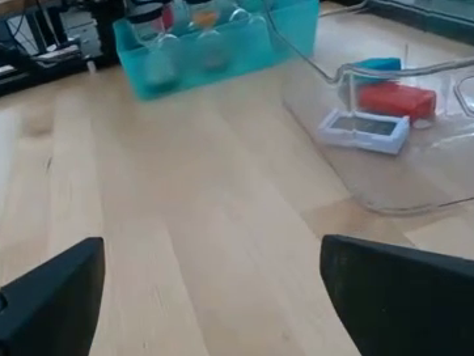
1. Would the red block near (386, 98) remain out ahead of the end effector after it moves 200mm forward? Format: JSON
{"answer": true}
2. Is the target, the red block near (386, 98), left or right of where the fingers are? Format: JSON
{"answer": "right"}
